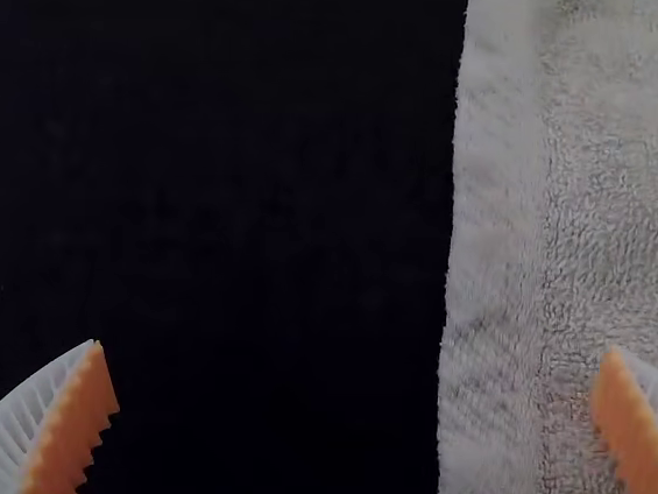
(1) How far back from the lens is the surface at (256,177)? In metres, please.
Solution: 0.137 metres
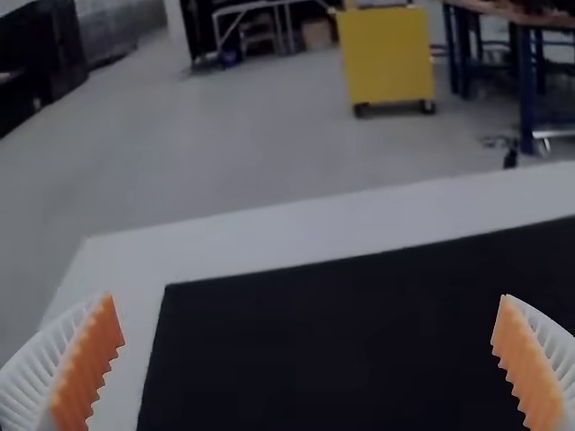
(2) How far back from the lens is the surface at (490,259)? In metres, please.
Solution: 0.722 metres
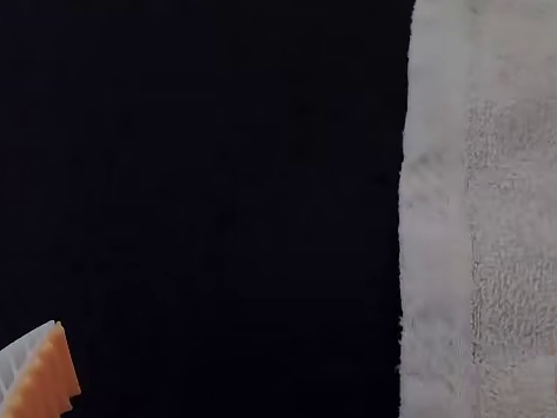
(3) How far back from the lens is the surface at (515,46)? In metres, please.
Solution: 0.195 metres
